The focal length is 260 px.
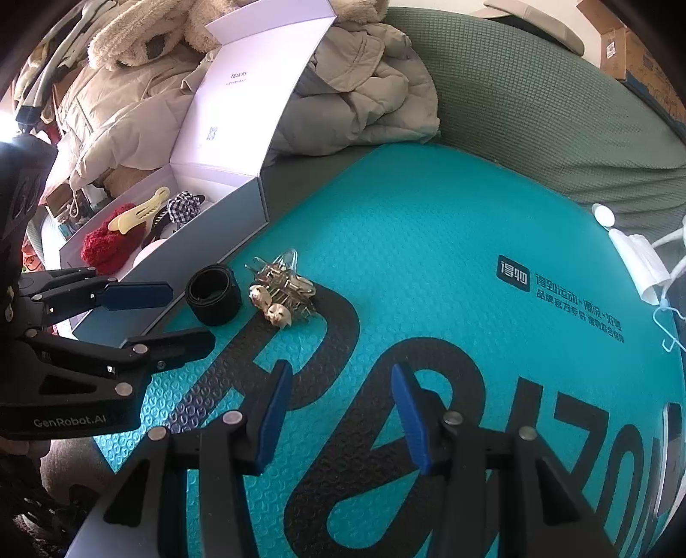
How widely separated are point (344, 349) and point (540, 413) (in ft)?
0.508

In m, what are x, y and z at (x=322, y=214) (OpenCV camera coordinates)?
(-0.020, -0.089, 0.275)

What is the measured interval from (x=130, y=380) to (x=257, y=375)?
3.75 inches

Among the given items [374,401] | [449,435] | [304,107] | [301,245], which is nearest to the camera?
[449,435]

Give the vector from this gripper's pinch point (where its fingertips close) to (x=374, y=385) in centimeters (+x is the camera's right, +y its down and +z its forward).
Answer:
(2.1, 2.0, 3.3)

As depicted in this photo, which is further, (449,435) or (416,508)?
(416,508)

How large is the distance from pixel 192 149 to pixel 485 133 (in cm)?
53.8

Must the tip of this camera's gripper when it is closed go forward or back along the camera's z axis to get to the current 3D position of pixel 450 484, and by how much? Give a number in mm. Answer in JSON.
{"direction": "back", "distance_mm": 80}

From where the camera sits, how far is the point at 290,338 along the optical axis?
7.29 inches

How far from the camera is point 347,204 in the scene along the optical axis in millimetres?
287

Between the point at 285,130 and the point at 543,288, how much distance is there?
0.410m

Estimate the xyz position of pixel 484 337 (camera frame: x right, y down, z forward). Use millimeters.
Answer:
(110, 31, 179)

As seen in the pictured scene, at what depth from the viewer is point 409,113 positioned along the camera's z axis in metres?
0.389

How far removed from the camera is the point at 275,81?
0.687 ft

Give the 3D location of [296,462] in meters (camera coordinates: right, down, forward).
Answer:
(-0.026, 0.097, 0.131)

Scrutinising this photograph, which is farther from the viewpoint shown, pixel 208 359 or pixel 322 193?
pixel 322 193

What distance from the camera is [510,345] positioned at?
172mm

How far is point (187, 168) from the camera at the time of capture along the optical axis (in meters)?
0.293

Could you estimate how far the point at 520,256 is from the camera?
23.5 cm

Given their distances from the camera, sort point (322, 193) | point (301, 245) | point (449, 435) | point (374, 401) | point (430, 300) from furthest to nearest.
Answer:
point (322, 193), point (301, 245), point (430, 300), point (374, 401), point (449, 435)

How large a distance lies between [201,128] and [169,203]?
148mm

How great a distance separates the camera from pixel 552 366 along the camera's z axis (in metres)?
0.156

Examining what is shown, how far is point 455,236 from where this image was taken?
0.252 m

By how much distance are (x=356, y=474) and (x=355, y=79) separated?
1.783 ft

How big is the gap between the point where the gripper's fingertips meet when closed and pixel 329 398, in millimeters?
40

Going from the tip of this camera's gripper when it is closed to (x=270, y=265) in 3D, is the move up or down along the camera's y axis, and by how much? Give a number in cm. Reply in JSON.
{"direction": "up", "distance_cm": 5.9}
